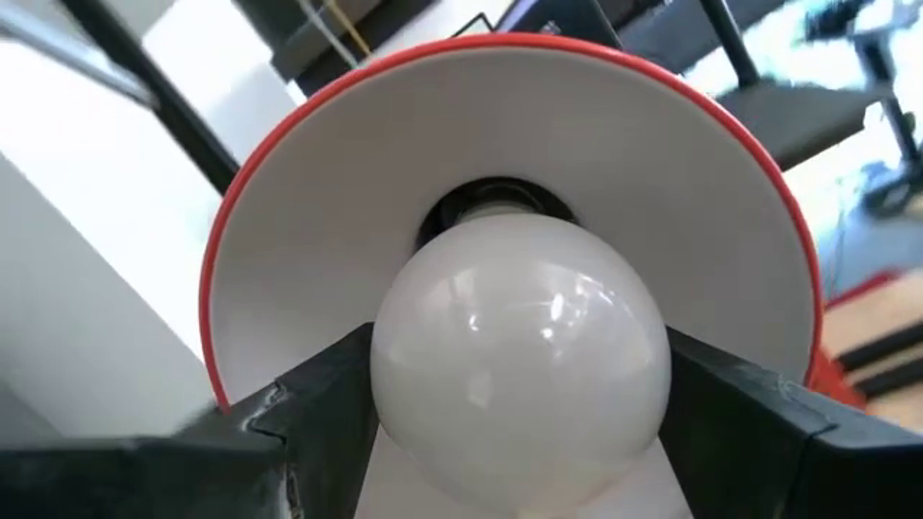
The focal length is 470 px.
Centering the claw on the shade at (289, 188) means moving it 5.4 cm left and 3.3 cm up.
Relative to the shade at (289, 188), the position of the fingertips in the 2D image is lower.
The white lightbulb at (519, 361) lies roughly 3.0 cm from the fingertips.
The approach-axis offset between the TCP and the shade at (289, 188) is 1.4 cm.
